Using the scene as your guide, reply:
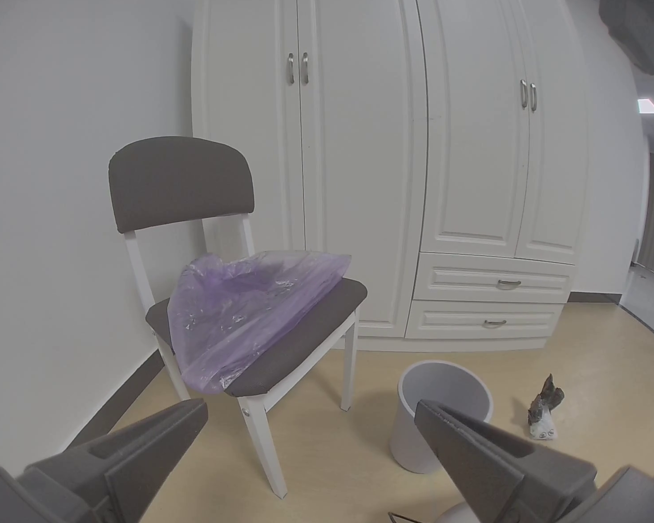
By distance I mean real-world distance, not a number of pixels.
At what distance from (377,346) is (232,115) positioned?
3.425 ft

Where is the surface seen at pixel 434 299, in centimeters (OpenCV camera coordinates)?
(41.3, 13.7, 83.2)

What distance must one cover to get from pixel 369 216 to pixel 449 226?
0.279 m

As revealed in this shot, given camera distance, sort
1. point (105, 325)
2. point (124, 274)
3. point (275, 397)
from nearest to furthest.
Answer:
point (275, 397)
point (105, 325)
point (124, 274)

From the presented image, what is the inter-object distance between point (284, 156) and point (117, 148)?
58.6 centimetres

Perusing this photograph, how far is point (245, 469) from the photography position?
431 mm

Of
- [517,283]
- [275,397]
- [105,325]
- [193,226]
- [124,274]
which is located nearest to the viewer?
[275,397]

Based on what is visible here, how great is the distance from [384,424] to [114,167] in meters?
0.954

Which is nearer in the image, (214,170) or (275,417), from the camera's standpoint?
(214,170)

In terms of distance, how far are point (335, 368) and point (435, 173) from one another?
30.96 inches

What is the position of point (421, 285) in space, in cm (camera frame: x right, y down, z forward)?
(34.8, 8.4, 82.1)

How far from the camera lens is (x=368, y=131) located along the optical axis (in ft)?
2.235

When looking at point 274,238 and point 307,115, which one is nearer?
point 307,115

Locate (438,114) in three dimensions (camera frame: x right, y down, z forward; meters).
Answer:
(0.358, -0.474, 0.642)

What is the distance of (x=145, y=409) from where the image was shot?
55.3cm

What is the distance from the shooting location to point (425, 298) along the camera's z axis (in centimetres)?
83.5

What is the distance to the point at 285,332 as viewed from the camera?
0.323 metres

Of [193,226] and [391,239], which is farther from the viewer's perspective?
[193,226]

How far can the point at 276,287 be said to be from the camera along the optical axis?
0.420m

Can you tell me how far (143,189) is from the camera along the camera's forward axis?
39.1 centimetres

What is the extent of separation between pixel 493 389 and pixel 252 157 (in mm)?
1208

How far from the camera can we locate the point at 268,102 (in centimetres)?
67.0

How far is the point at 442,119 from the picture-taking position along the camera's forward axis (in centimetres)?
64.6
